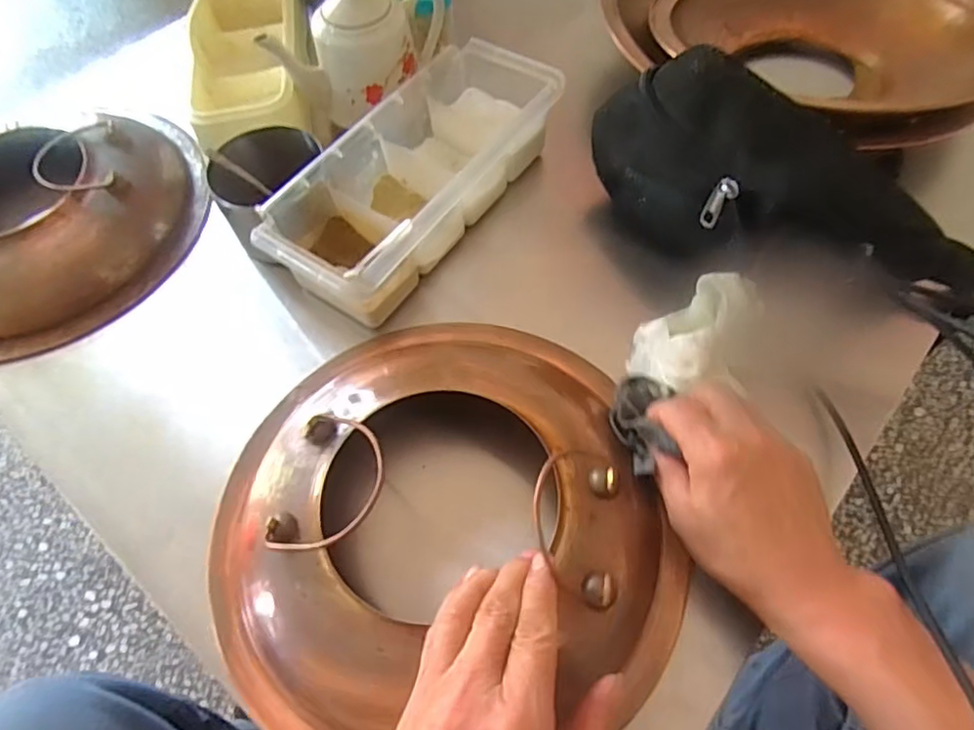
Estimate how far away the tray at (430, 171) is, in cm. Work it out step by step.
Edges: (519, 54), (302, 285)
Actual size: about 25.3 cm
Size in pixels = sqrt((519 - 302)^2 + (285 - 54)^2) = 317 px
Focal length: about 620 px
Distance = focal length * actual size / size in pixels = 620 * 25.3 / 317 = 49.5 cm
